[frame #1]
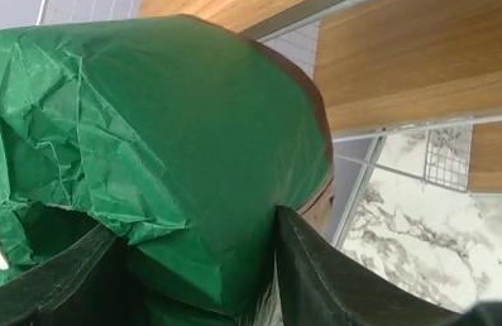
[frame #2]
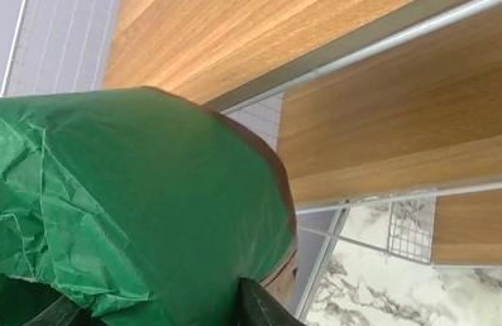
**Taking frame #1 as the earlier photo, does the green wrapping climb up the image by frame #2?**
no

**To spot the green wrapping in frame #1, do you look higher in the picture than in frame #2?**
yes

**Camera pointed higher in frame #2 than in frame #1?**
yes

